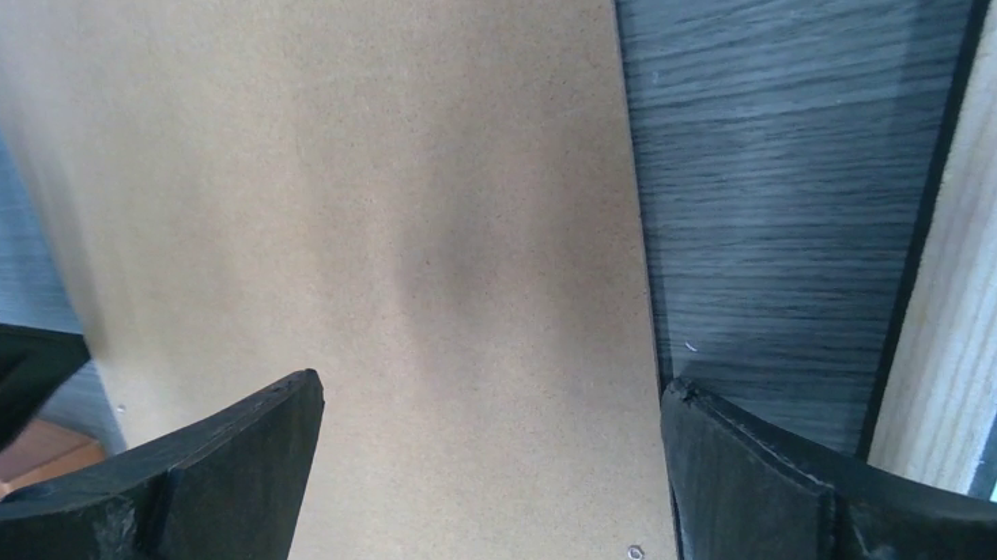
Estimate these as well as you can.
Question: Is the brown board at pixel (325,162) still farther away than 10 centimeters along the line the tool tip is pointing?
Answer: No.

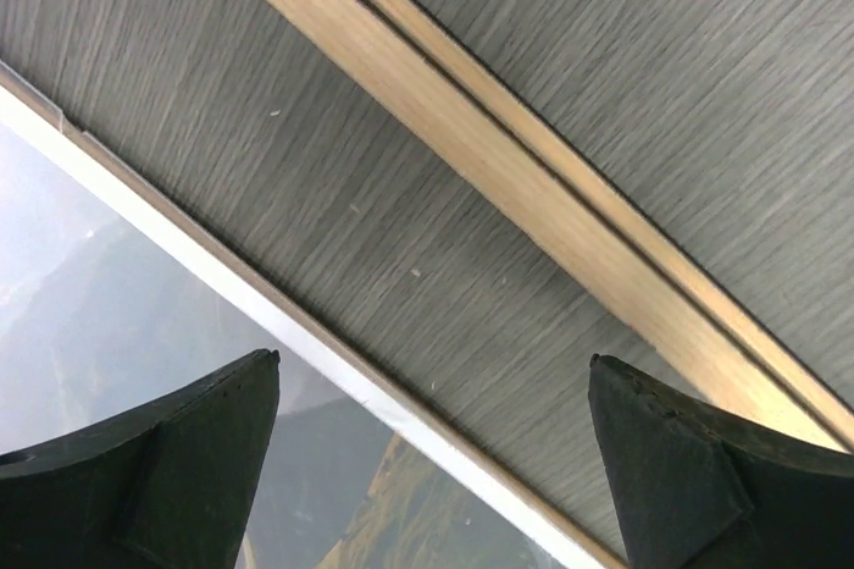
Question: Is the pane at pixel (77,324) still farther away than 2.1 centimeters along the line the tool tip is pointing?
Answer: Yes.

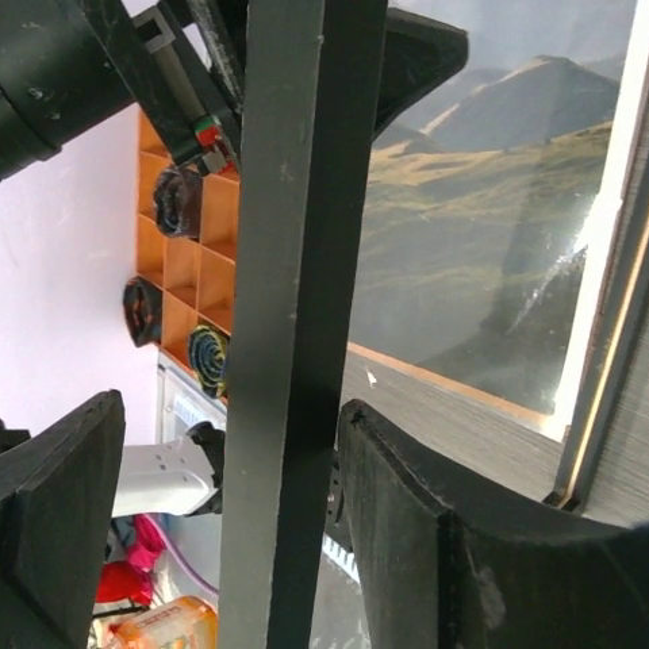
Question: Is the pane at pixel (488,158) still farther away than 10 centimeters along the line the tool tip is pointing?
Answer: Yes.

